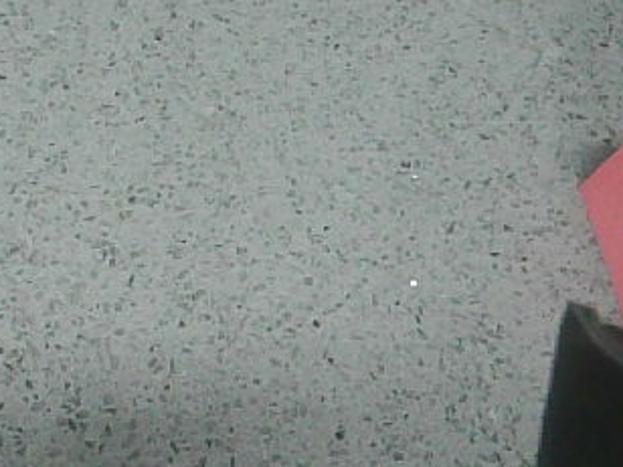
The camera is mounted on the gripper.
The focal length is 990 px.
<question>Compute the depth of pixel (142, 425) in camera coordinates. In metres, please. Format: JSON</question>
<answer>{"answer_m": 0.279}</answer>
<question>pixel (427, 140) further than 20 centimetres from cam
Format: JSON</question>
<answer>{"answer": true}</answer>
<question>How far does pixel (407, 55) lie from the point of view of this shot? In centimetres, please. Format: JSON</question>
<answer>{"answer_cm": 35.4}</answer>
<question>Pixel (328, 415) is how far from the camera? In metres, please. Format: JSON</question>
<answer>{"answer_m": 0.294}</answer>
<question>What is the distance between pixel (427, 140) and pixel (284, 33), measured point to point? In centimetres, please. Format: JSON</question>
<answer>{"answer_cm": 6.2}</answer>
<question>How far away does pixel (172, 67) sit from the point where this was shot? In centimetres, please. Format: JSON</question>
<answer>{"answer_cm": 32.9}</answer>
